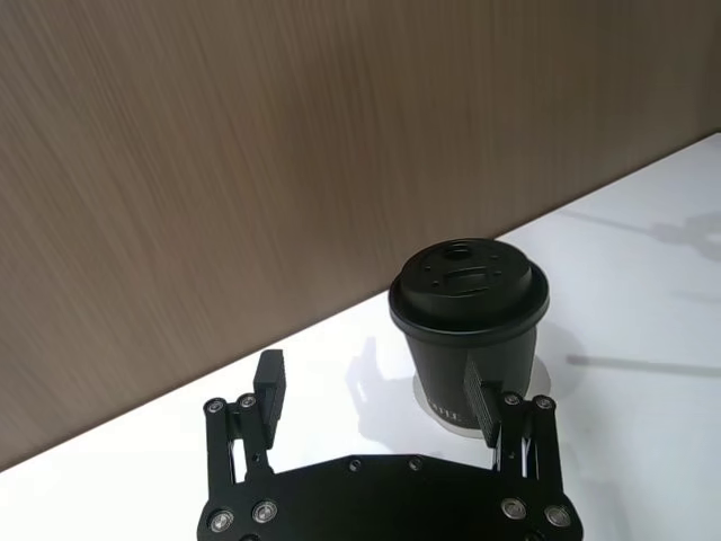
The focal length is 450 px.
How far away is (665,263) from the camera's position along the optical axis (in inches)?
14.90

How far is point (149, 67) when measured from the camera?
285 mm

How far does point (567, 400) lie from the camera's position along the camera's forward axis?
0.271 meters

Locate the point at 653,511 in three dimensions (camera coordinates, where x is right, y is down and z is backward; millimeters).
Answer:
(140, 113, -209)

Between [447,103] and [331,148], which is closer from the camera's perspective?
[331,148]

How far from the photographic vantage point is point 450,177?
1.416ft

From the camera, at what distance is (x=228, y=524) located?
4.11 inches

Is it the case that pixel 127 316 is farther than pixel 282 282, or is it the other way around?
pixel 282 282

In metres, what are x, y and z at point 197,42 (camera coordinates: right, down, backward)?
(-0.108, -0.154, -0.292)

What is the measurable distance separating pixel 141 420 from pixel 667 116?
667mm

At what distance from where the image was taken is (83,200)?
29.8 cm

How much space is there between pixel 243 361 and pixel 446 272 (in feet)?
0.769

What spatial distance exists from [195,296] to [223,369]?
0.226 ft

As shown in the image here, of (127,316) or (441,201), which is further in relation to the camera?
(441,201)

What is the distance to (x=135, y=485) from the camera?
27.7cm

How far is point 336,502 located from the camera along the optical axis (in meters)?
0.108

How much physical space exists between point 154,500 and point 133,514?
0.042ft

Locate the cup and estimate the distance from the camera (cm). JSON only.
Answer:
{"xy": [468, 321], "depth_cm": 21.0}
